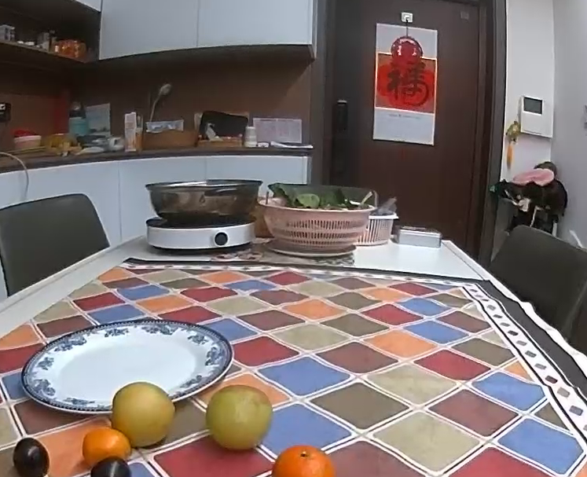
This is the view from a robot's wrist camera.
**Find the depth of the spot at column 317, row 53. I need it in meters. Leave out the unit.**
2.37

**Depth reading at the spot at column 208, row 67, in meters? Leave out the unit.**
2.39

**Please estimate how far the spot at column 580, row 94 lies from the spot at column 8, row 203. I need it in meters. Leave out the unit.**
2.37

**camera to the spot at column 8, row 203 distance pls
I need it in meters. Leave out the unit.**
1.38

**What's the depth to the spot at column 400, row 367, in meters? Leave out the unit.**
0.49

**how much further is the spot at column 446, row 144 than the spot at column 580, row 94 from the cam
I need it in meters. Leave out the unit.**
0.61

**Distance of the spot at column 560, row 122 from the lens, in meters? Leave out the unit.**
2.20

